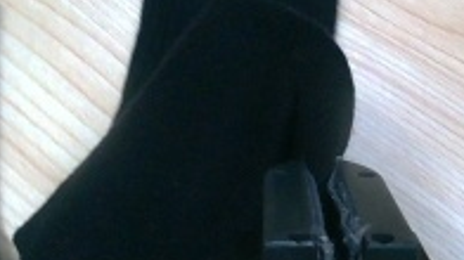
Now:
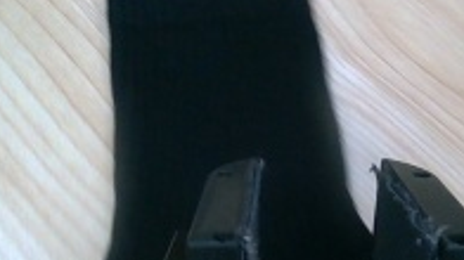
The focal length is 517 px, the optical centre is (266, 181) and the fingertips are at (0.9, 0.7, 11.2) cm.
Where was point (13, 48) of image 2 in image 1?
[26, 58]
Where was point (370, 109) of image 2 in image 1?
[363, 58]
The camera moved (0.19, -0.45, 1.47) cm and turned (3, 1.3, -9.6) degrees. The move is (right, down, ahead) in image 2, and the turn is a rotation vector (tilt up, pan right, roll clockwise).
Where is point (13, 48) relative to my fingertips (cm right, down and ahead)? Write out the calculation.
Match in image 1: (26, 58)
Lens distortion: small
With the camera's turn undone = (26, 58) rotated by (-3, -1.3, 9.6) degrees = (37, 46)
Shift in x = 37 - 13 = 24 px
Pixels from centre = 37 - 266 = -229 px
Depth = (focal length · move right - pixels from centre · move ahead) / shift = (517 · 0.19 - (-229) · 1.47) / 24 = (98.23 - (-336.63)) / 24 = 434.86 / 24 = 18.1 cm
Right of the camera = (x - centre x) · depth / focal length = (13 - 266) · 18.1 / 517 = -8.9 cm
Down from the camera = (y - centre y) · depth / focal length = (48 - 181) · 18.1 / 517 = -4.7 cm
Offset = (right, down, depth) - fingertips = (-8.9, -4.7, 18.1) - (0.9, 0.7, 11.2) = (-9.8, -5.4, 6.9) cm
Between the fingers? no
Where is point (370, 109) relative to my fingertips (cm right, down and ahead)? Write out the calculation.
Match in image 1: (363, 58)
Lens distortion: small
With the camera's turn undone = (363, 58) rotated by (-3, -1.3, 9.6) degrees = (367, 103)
Shift in y = 103 - 109 = -6 px, too small to triangulate
Estimated depth ≈ 18.0 cm
Right of the camera = (x - centre x) · depth / focal length = (370 - 266) · 18.0 / 517 = 3.6 cm
Down from the camera = (y - centre y) · depth / focal length = (109 - 181) · 18.0 / 517 = -2.5 cm
Offset = (right, down, depth) - fingertips = (3.6, -2.5, 18.0) - (0.9, 0.7, 11.2) = (2.7, -3.2, 6.8) cm
Between the fingers? no
